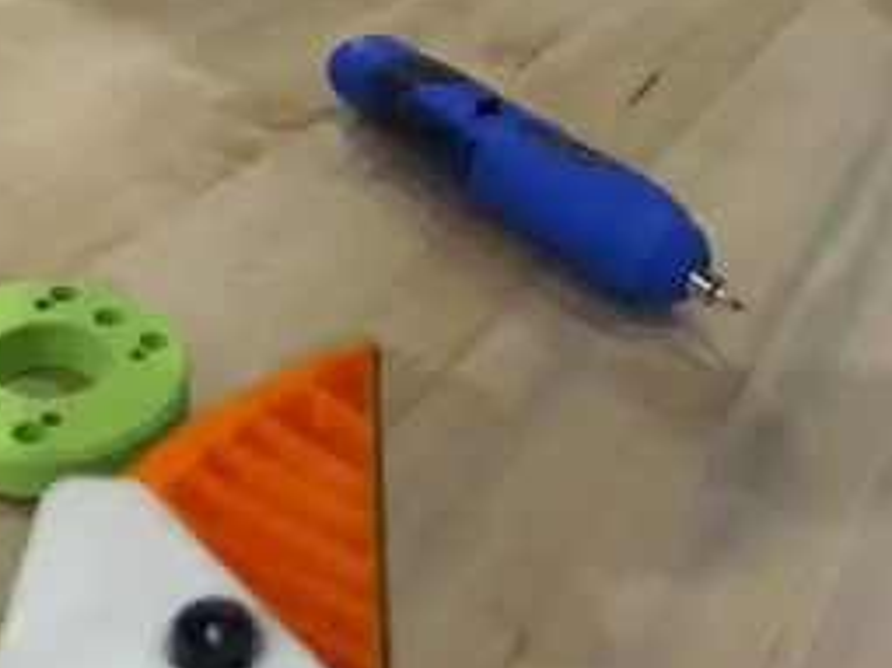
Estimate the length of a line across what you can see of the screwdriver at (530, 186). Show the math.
True span: about 4.3 cm
Edges: (505, 225), (565, 135)
Span in pixels = sqrt((565 - 505)^2 + (225 - 135)^2) = 108 px
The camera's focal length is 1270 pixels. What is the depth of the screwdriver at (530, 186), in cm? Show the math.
Depth = focal length * true span / span in pixels = 1270 * 4.3 / 108 = 50.6 cm
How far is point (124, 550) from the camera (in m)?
0.160
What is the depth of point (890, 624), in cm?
39.0
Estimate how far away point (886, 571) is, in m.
0.408
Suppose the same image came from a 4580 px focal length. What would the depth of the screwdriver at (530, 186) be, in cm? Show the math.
Depth = focal length * true span / span in pixels = 4580 * 4.3 / 108 = 182.4 cm
